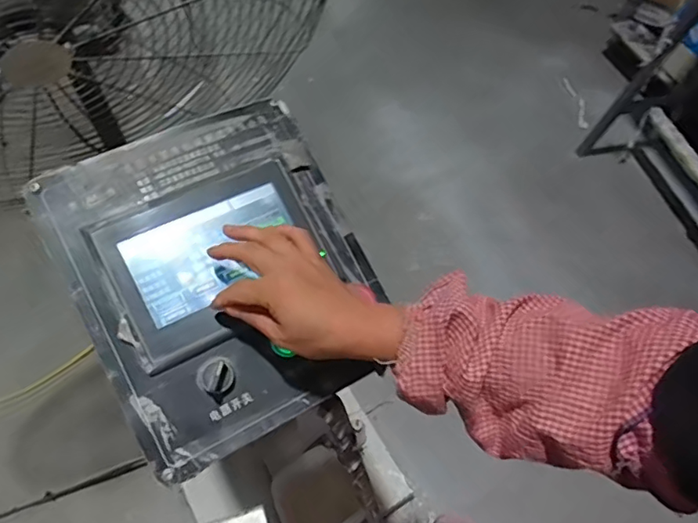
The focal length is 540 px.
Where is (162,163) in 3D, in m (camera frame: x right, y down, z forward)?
(-0.180, -0.095, 0.525)

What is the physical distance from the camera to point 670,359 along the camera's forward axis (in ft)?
1.078

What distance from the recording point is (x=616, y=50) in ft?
7.680

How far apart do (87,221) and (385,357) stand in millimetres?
300

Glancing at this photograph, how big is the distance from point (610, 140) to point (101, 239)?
2.017 meters

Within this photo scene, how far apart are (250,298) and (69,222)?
19.2 centimetres

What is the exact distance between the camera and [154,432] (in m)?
0.464

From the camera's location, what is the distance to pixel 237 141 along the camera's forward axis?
1.789ft

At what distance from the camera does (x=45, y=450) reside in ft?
4.447

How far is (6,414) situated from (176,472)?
1163 millimetres

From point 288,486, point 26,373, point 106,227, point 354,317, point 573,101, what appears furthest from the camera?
point 573,101

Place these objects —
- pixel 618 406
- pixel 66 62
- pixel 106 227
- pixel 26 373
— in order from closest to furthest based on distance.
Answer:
pixel 618 406 < pixel 106 227 < pixel 66 62 < pixel 26 373

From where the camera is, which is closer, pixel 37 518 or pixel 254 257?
pixel 254 257

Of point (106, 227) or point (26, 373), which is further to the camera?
point (26, 373)

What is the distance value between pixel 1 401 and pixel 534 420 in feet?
4.929

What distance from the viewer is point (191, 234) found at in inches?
20.33

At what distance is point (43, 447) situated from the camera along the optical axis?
1.355 m

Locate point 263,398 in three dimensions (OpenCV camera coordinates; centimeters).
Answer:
(-7.8, 12.5, 49.3)

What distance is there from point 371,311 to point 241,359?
140mm

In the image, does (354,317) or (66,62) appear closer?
(354,317)

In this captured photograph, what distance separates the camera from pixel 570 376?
37.1 centimetres

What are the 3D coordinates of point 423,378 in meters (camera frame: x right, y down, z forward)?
(0.055, 0.087, 0.395)

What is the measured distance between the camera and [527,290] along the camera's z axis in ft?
6.353
